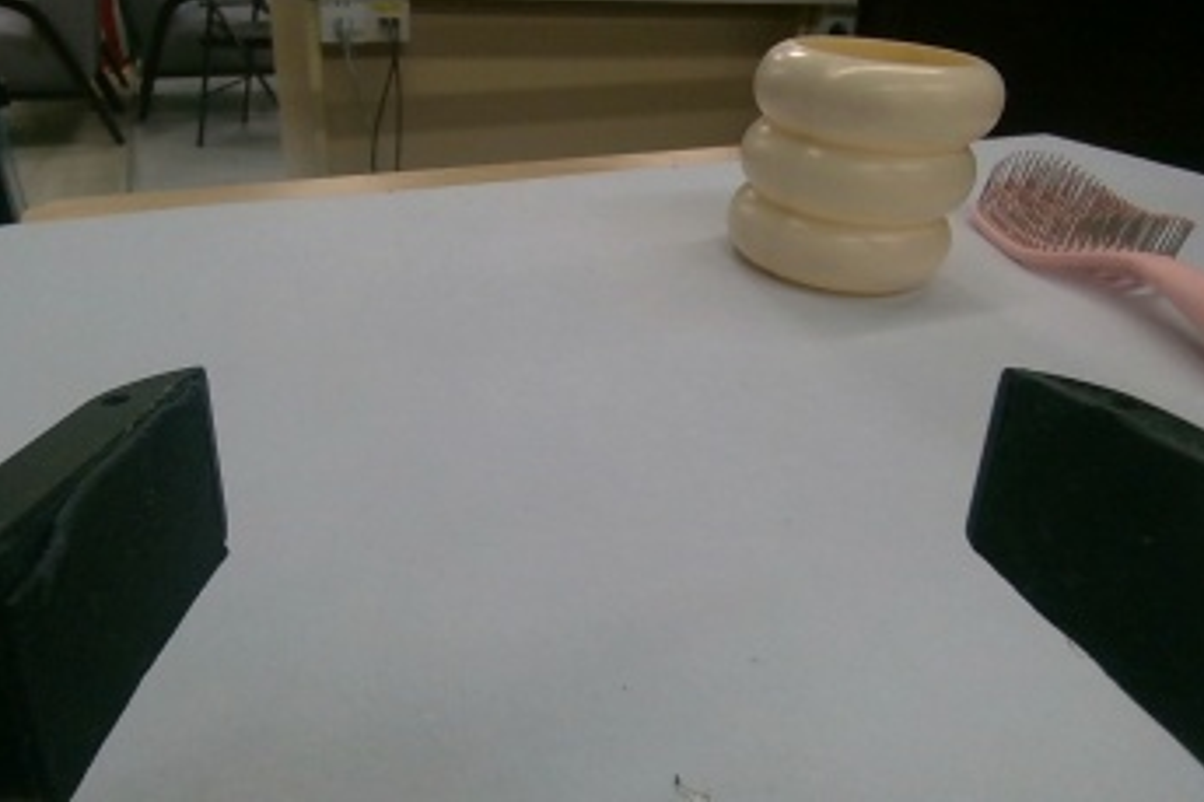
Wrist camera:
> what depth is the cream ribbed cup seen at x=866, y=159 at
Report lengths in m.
About 0.318 m.
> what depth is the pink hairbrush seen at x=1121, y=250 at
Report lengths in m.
About 0.363 m.
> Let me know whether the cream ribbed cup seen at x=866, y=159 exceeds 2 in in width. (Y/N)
Y.
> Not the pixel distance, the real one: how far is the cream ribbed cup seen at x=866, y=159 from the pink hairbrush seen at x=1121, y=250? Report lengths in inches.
About 6.1 in.
